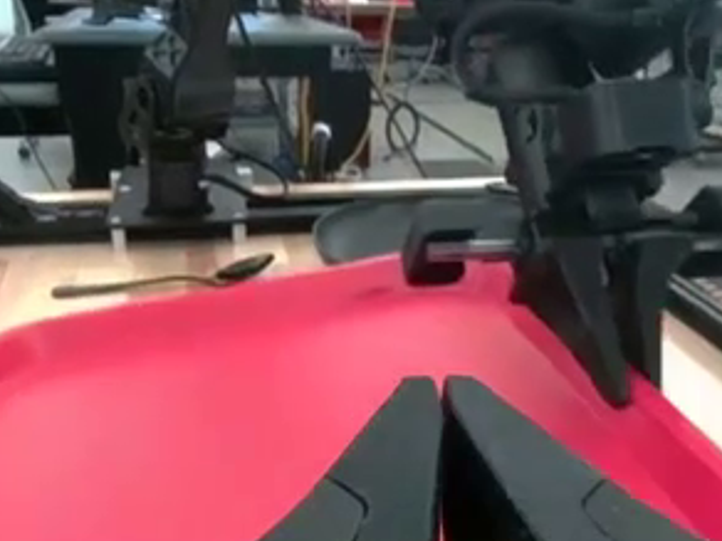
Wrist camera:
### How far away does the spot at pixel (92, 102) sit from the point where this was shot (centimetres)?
111.8

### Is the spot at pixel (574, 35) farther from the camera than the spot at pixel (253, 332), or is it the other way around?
spot at pixel (253, 332)

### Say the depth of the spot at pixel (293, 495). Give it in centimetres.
37.3

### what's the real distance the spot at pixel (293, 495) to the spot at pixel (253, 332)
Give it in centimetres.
16.1

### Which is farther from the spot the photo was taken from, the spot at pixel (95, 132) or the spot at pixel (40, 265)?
spot at pixel (95, 132)

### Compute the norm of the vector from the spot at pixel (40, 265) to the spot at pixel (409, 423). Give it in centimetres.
62.6

